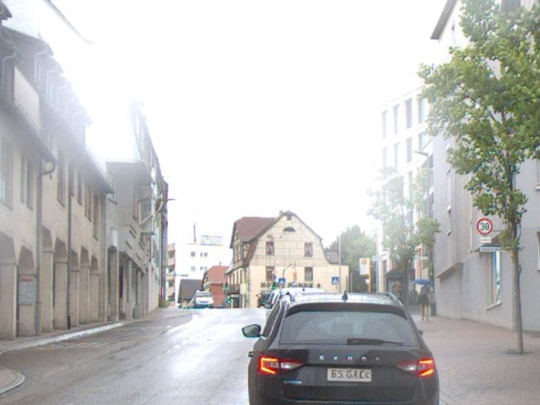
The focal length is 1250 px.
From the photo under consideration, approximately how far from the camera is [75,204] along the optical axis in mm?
52434

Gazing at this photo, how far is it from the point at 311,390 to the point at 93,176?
48059mm

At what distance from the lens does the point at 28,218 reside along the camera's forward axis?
135ft

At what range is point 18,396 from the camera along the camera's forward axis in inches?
776

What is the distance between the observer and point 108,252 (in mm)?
61409

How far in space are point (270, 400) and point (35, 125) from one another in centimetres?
3441

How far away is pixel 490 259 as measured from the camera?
49.6 meters

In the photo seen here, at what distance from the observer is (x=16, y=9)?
6285 cm

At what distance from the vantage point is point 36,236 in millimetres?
42575

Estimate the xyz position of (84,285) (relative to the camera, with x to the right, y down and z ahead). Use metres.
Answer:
(-8.30, 3.58, 56.98)

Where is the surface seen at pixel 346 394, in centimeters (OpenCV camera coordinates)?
(65, 155, 1052)

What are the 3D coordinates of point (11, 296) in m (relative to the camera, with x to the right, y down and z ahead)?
(-7.94, 2.77, 39.16)

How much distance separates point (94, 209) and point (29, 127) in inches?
813

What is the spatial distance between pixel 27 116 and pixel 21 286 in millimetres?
5622

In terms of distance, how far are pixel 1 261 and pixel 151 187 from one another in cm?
2873

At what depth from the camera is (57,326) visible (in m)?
49.9

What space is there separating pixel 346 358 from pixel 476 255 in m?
42.6

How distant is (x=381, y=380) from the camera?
10.5 meters
